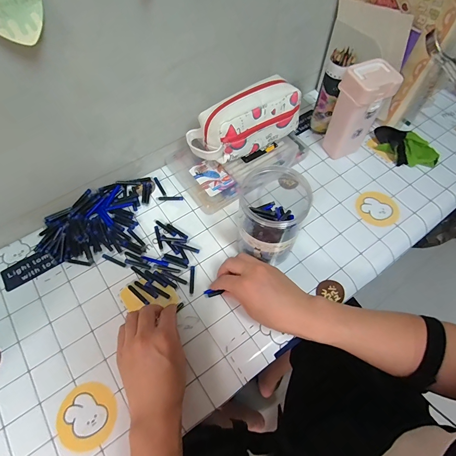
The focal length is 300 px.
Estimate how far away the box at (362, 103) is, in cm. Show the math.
Edge pixels: (385, 60), (324, 151)
True size: about 20.8 cm
Apparent size = sqrt((385 - 324)^2 + (151 - 60)^2) = 110 px
Distance from the camera = focal length * true size / apparent size = 300 * 20.8 / 110 = 56.7 cm
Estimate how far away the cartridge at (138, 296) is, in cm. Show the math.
Edge pixels: (128, 285), (148, 304)
True size: about 4.4 cm
Apparent size = sqrt((148 - 128)^2 + (304 - 285)^2) = 28 px
Distance from the camera = focal length * true size / apparent size = 300 * 4.4 / 28 = 47.1 cm
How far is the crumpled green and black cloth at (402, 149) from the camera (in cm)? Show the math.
Edge pixels: (377, 143), (439, 156)
True size: about 13.4 cm
Apparent size = sqrt((439 - 377)^2 + (156 - 143)^2) = 63 px
Distance from the camera = focal length * true size / apparent size = 300 * 13.4 / 63 = 63.8 cm
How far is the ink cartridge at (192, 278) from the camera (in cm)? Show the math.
Edge pixels: (192, 265), (191, 295)
True size: about 4.8 cm
Apparent size = sqrt((192 - 191)^2 + (295 - 265)^2) = 30 px
Distance from the camera = focal length * true size / apparent size = 300 * 4.8 / 30 = 48.0 cm
